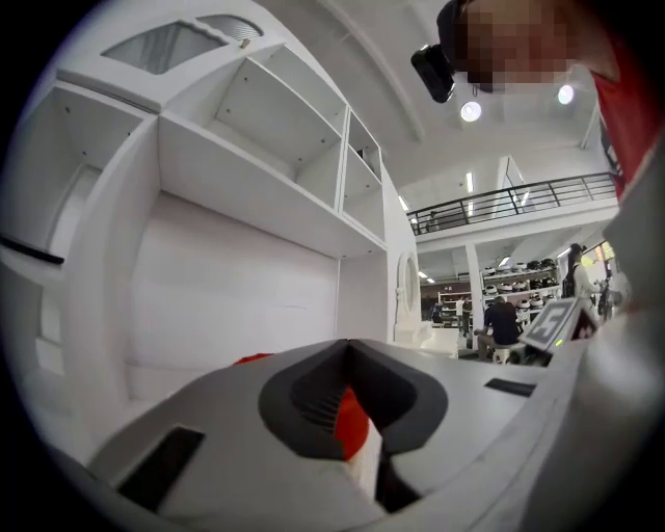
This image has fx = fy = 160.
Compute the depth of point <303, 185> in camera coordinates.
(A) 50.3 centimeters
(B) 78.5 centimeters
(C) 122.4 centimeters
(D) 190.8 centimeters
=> (A)
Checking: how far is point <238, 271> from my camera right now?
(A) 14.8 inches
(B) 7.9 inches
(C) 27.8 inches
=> (A)
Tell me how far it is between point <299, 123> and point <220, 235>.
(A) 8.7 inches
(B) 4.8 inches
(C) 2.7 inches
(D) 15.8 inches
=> (D)
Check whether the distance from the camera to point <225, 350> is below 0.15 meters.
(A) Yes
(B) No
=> (B)
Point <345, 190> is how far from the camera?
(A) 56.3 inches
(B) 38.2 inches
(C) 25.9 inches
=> (C)
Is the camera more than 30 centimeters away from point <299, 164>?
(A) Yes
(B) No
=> (A)
